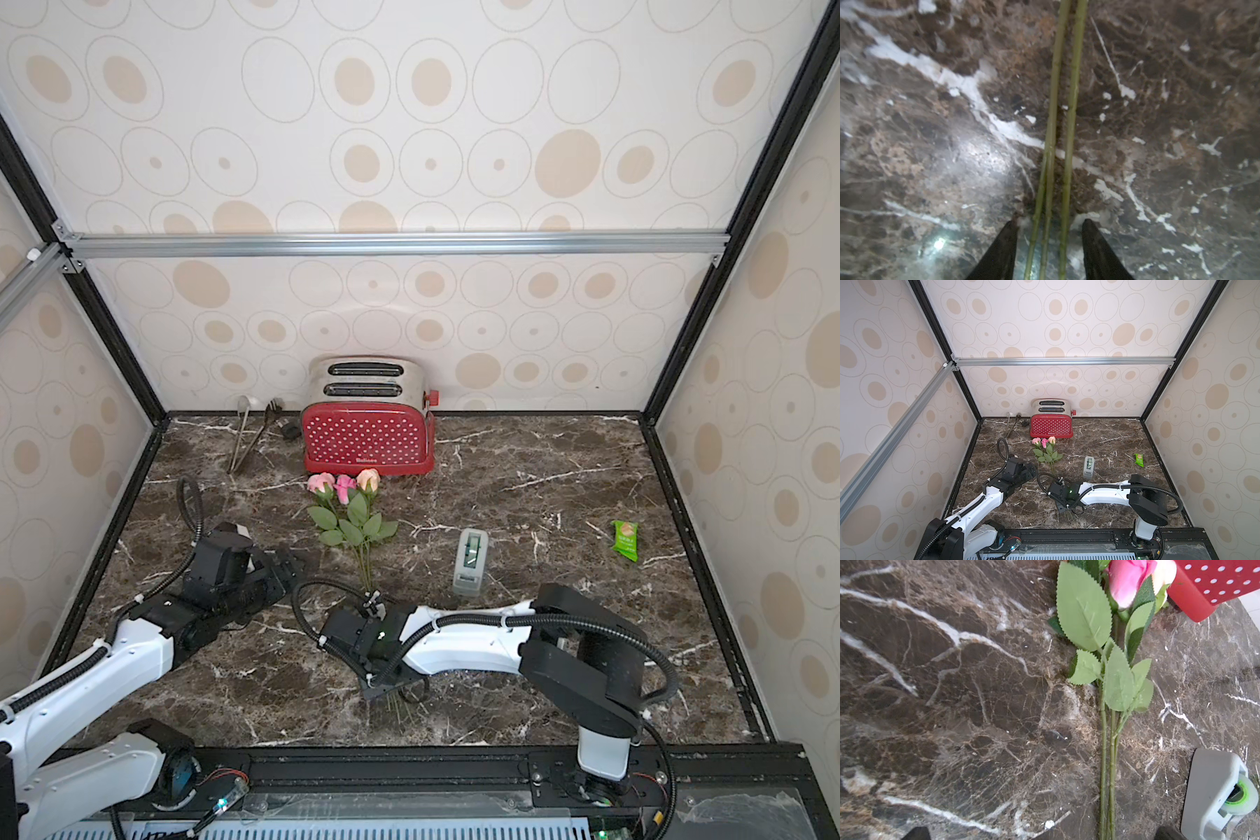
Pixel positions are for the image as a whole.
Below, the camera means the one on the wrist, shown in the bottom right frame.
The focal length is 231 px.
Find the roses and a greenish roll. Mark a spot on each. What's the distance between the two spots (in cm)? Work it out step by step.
Roses: pixel (1130, 571), depth ~ 21.3 cm
Greenish roll: pixel (1247, 802), depth ~ 28.6 cm
Difference across the image ~ 28.7 cm
Depth difference = 28.6 - 21.3 = 7.3 cm
Straight-line distance = sqrt(difference across the image**2 + depth difference**2) = sqrt(28.7**2 + 7.3**2) = 29.6 cm
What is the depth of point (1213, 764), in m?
0.312
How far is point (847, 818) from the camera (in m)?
0.126
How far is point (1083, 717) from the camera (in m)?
0.226
